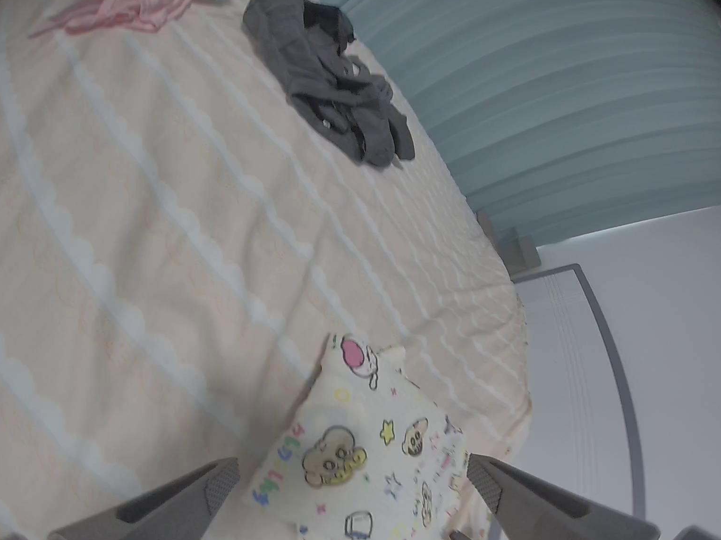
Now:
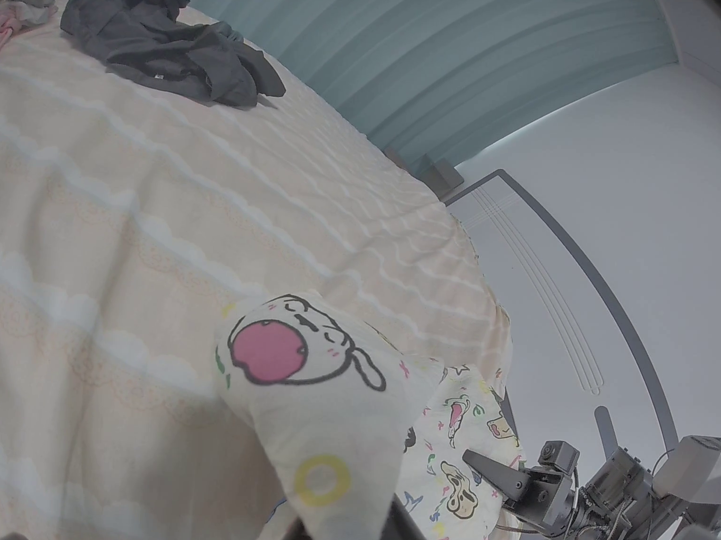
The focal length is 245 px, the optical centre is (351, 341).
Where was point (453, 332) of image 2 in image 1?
[479, 403]
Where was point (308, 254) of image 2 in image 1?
[397, 315]
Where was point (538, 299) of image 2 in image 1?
[567, 398]
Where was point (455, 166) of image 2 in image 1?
[537, 247]
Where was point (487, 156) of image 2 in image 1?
[569, 246]
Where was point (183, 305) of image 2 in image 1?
[323, 334]
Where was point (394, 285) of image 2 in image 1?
[447, 352]
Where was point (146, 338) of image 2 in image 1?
[301, 348]
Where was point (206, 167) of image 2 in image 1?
[351, 231]
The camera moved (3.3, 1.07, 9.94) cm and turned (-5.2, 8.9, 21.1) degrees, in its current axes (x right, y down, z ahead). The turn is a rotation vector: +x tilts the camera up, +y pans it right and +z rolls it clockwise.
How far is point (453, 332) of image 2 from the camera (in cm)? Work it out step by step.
Same point in image 1: (479, 403)
Lens distortion: too large to triangulate
Estimated depth ≈ 40.5 cm
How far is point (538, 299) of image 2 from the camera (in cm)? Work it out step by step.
Same point in image 1: (567, 398)
Lens distortion: too large to triangulate
Estimated depth ≈ 67.7 cm
